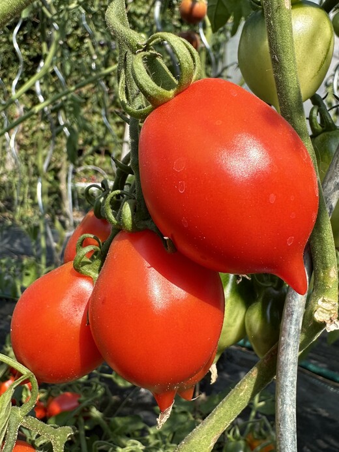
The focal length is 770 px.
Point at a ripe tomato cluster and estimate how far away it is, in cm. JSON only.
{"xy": [209, 229], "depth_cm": 25.9}
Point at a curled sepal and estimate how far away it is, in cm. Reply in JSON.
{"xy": [158, 82], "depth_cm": 28.8}
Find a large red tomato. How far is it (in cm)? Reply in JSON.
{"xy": [229, 180], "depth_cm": 25.4}
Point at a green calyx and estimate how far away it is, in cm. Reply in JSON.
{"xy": [322, 117], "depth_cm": 36.7}
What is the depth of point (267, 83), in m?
0.347
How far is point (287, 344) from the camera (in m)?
0.288
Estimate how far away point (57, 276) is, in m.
0.330
